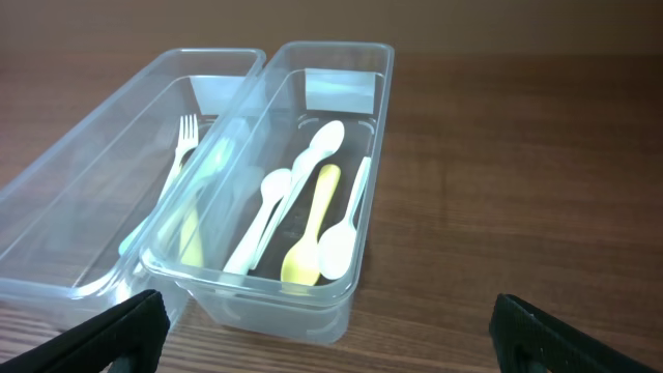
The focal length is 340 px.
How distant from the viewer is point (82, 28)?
64.6 cm

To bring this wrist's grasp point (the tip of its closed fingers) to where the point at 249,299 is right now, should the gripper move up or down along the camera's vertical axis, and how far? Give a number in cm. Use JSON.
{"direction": "down", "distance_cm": 3.3}

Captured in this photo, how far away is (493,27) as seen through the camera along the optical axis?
542 millimetres

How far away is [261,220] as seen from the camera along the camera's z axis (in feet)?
1.088

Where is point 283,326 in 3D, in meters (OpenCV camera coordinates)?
(-0.031, 0.098, 0.231)

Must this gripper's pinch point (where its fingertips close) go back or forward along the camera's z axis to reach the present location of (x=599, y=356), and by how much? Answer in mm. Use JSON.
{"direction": "back", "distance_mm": 34}

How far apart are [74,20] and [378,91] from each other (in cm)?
62.3

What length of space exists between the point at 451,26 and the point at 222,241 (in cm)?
49.4

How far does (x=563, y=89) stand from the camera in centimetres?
49.0

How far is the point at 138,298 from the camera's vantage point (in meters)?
0.084

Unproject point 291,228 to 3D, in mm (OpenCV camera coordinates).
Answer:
(-36, 42, 329)

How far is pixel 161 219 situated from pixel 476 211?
28.2 cm

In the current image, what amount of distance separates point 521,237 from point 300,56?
314 mm

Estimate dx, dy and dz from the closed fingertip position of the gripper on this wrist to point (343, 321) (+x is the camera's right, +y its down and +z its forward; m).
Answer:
(0.010, 0.058, 0.132)

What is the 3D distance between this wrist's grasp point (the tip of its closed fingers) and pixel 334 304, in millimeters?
92

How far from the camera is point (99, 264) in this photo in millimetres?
311

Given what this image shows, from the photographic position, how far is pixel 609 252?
294 mm

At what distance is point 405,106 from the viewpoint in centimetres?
47.8

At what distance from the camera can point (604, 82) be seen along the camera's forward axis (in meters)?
0.498

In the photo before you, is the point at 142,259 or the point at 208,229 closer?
the point at 142,259

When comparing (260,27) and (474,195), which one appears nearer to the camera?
(474,195)

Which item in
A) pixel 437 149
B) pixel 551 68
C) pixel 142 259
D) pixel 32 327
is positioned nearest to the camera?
pixel 142 259

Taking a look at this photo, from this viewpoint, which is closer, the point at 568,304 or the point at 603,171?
the point at 568,304

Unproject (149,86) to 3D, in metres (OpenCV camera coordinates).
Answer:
(-0.205, -0.113, 0.382)

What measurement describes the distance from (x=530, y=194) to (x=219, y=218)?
31.5 cm

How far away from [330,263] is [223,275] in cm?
10.9

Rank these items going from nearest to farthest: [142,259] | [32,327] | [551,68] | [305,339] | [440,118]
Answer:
[142,259] → [305,339] → [32,327] → [440,118] → [551,68]
